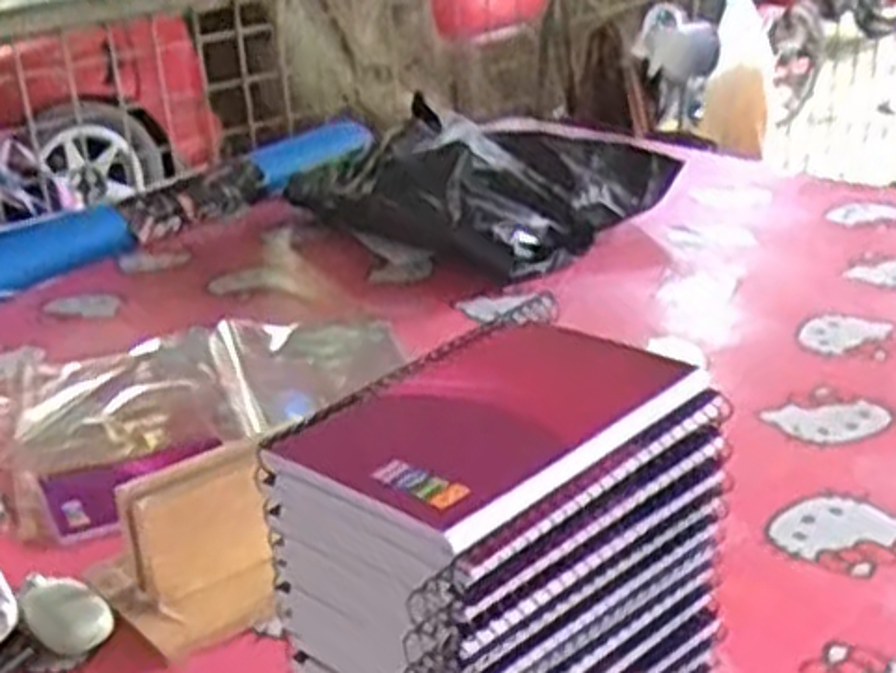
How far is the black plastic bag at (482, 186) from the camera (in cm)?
123.3
